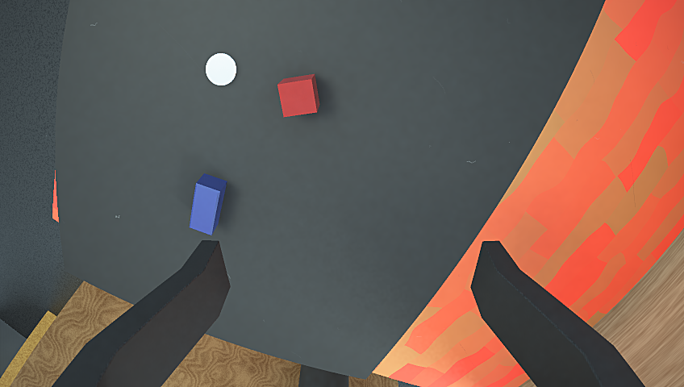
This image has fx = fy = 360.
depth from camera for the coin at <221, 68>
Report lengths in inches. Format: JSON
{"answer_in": 9.6}
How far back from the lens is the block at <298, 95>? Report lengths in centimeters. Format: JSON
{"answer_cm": 23.3}
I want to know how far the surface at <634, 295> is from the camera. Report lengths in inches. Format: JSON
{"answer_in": 14.6}
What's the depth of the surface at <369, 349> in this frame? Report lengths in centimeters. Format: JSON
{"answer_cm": 38.9}
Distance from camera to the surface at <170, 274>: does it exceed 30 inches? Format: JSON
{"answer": false}
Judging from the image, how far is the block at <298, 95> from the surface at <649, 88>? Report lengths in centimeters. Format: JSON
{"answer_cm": 31.9}
